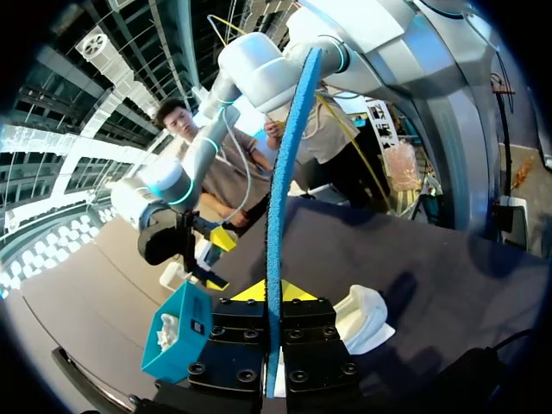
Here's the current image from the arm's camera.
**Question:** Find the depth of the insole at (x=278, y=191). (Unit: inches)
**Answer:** 2.9in.

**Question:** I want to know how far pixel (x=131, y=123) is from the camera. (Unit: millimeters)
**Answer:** 4121mm.

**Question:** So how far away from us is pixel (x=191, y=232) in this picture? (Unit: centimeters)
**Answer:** 29.5cm.

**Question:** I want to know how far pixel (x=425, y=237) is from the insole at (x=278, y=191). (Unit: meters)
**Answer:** 0.391m.

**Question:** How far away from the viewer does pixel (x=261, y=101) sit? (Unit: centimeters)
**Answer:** 31.8cm.

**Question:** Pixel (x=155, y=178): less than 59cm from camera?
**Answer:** Yes.

